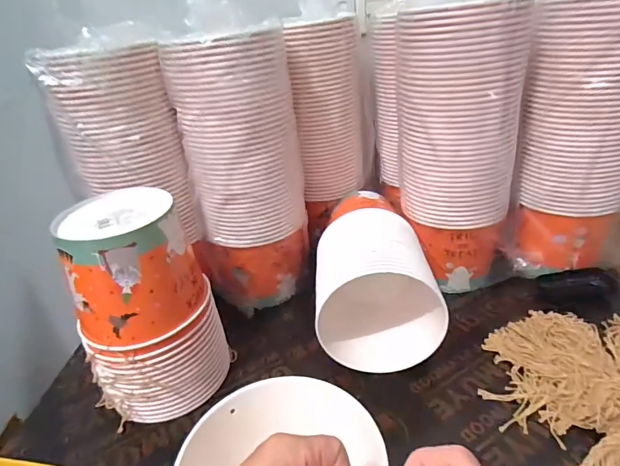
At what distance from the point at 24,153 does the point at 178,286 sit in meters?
0.940

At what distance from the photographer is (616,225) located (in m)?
0.606

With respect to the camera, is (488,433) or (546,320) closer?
(488,433)

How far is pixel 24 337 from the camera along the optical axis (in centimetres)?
116.5

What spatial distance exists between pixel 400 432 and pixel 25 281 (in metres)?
1.131

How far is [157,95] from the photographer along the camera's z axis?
54.3cm

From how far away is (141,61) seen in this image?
513mm

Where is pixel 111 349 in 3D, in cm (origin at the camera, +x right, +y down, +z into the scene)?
(-22.3, 13.1, 44.9)

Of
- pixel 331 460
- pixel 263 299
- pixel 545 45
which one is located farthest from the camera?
pixel 263 299

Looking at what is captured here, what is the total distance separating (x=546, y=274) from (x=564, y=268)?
1.04 inches

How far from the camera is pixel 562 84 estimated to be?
543mm

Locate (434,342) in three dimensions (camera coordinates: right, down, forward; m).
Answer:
(0.159, 0.139, 0.506)

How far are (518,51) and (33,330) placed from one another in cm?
137.0

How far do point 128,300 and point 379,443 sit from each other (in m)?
0.292

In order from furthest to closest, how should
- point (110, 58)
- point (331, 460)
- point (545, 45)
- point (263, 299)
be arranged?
point (263, 299) → point (545, 45) → point (110, 58) → point (331, 460)

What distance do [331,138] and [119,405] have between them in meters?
0.498

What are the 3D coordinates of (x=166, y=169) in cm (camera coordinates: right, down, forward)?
(-21.2, -9.3, 58.8)

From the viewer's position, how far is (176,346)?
480mm

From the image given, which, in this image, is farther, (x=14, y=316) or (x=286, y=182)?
(x=14, y=316)

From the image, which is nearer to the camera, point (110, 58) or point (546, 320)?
point (110, 58)

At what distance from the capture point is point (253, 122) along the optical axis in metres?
0.547

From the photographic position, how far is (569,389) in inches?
18.33

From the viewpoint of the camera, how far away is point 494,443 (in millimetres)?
444
